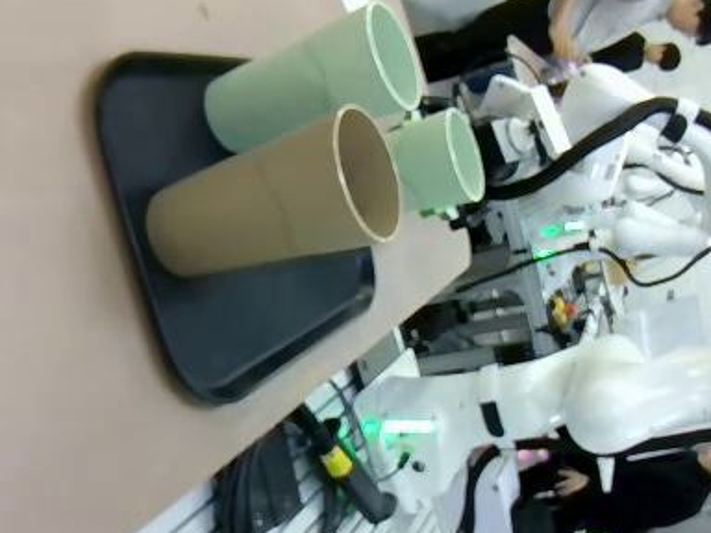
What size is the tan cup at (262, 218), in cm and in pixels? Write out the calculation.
Real size: about 17.0 cm
Edges: (162, 262), (392, 162)
Apparent size = sqrt((392 - 162)^2 + (262 - 162)^2) = 251 px
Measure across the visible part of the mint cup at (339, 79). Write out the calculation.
Real size: about 17.4 cm
Edges: (216, 140), (411, 45)
Apparent size = sqrt((411 - 216)^2 + (140 - 45)^2) = 217 px
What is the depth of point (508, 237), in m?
2.496
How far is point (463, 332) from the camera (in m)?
2.851
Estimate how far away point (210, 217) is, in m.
0.415
